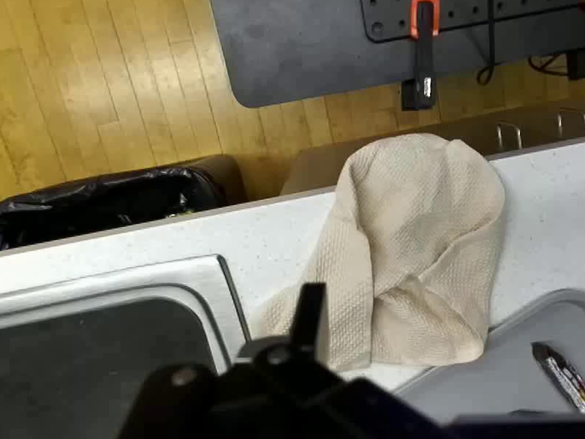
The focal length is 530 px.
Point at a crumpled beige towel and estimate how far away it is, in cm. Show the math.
Location: (425, 254)
Endpoints: (353, 370), (469, 146)
Size in pixels = √((469 - 353)² + (370 - 146)²) = 252 px
Physical size ≈ 29.1 cm
Depth = focal length · physical size / size in pixels = 530 · 29.1 / 252 = 61.2 cm
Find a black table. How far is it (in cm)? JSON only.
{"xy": [307, 50], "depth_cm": 55.1}
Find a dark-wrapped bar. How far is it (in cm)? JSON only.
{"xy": [565, 377], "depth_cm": 65.4}
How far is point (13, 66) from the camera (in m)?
1.304
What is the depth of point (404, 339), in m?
0.620
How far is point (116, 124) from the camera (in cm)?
136.4
